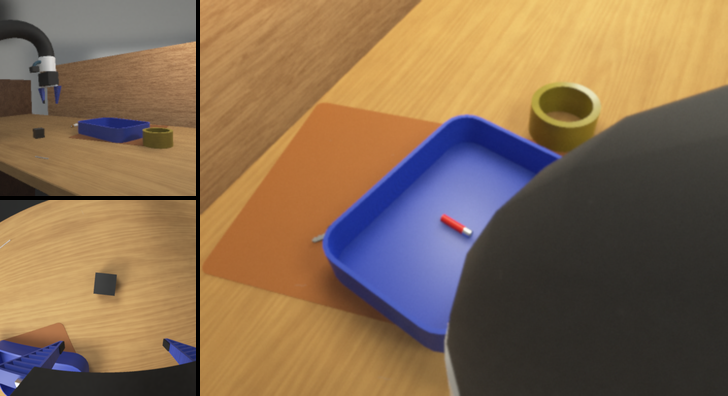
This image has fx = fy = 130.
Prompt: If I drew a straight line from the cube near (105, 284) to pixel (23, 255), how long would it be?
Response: 20.6 cm.

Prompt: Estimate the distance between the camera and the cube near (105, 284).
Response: 22.7 cm.

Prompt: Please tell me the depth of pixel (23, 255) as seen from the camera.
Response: 26.9 cm.

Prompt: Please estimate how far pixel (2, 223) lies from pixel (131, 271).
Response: 36.0 cm.

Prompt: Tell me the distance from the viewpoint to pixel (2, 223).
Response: 26.4 cm.

